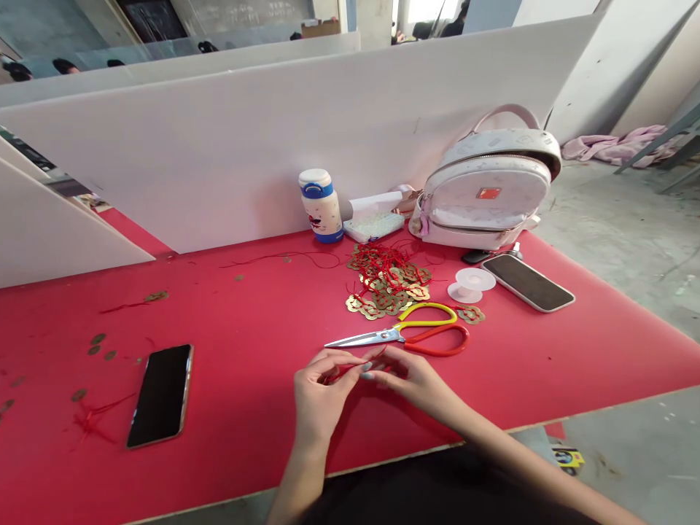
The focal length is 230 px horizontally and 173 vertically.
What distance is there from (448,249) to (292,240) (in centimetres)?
38.4

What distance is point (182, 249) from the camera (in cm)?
60.0

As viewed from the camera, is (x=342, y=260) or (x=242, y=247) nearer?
(x=342, y=260)

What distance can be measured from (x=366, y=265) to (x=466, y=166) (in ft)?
0.956

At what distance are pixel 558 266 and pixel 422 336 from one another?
343 mm

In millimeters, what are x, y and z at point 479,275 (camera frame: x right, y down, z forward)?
(220, 30, 407)

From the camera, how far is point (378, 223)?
55.5 centimetres

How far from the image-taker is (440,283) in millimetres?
475

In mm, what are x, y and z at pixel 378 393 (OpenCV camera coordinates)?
(40, 252, 339)

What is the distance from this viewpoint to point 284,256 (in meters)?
0.562

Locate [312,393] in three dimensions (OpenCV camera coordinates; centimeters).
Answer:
(-4.4, 20.1, 26.6)

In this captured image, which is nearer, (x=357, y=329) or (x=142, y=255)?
(x=357, y=329)

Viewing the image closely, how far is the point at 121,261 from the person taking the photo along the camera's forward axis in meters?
0.569

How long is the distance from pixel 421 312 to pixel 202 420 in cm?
42.9

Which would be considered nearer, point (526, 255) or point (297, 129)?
point (297, 129)

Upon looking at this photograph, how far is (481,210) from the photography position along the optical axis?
43.1 centimetres

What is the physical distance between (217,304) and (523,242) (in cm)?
70.3

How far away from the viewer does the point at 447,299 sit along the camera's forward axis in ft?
1.467

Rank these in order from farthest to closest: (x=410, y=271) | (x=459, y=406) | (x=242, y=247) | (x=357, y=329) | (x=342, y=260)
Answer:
(x=242, y=247) → (x=342, y=260) → (x=410, y=271) → (x=357, y=329) → (x=459, y=406)

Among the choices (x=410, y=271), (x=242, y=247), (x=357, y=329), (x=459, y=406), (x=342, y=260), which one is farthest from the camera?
(x=242, y=247)

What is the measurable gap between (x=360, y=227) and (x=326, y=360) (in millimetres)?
376

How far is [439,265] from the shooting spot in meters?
0.510

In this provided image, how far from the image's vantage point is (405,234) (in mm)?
585
